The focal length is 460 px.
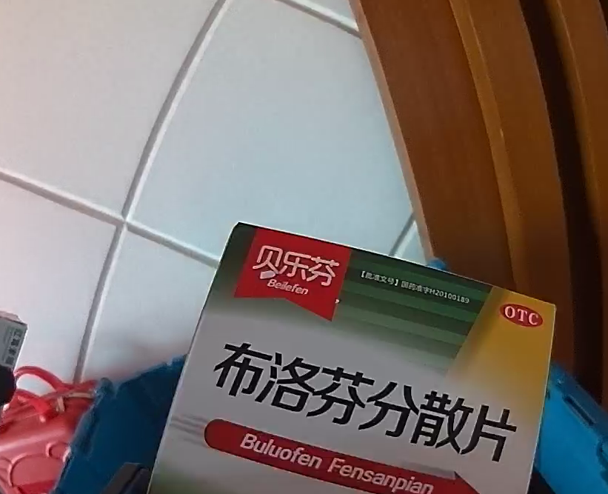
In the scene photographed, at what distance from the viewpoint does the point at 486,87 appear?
1.701 feet

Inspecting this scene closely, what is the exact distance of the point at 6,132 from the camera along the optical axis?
1.969ft

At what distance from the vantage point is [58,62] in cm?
58.4

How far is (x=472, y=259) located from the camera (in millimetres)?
610

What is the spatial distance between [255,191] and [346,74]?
215mm

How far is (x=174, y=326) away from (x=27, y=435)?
0.30m

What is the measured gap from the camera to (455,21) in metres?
0.52

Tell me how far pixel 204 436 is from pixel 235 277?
1.51 inches

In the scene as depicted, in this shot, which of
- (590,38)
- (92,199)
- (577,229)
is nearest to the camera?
(590,38)

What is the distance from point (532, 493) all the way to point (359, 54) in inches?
25.00

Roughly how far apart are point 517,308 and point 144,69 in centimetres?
63.6

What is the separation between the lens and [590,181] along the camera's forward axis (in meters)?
0.55

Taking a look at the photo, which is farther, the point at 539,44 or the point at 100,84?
the point at 100,84

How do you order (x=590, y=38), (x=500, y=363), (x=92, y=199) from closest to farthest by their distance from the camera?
(x=500, y=363)
(x=590, y=38)
(x=92, y=199)

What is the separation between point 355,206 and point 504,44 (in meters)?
0.32

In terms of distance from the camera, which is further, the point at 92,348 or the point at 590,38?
the point at 92,348

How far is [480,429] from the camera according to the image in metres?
0.09

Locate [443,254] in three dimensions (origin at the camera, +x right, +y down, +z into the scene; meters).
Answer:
(0.190, 0.006, 0.606)

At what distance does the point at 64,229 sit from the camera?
651 mm

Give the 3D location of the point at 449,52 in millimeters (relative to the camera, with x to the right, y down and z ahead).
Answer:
(179, -256, 531)

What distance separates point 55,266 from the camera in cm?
66.4

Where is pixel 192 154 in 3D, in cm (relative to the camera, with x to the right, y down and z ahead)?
(-16.0, -13.7, 64.2)

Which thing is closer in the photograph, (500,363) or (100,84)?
(500,363)
